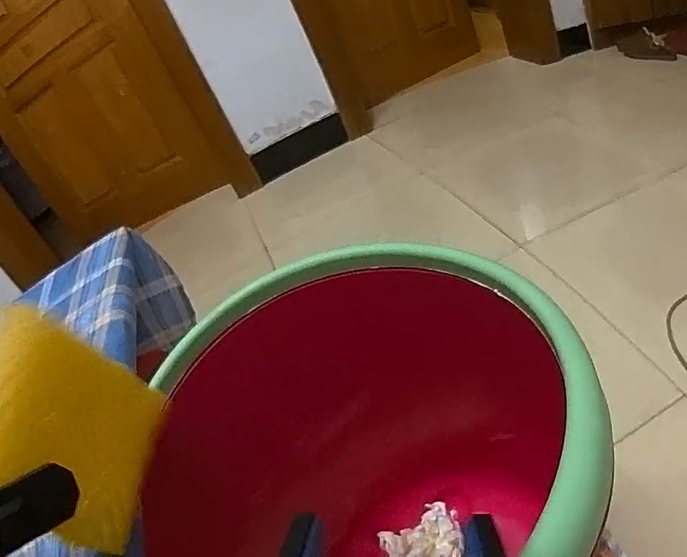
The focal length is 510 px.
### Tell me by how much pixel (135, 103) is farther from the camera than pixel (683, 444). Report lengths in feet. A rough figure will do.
4 ft

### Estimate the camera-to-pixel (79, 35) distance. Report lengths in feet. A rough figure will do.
5 ft

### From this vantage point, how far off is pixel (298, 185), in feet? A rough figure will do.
6 ft

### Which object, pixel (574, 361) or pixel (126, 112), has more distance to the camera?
pixel (126, 112)

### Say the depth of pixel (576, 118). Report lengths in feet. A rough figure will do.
5 ft

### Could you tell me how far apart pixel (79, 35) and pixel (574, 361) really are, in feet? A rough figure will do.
7 ft

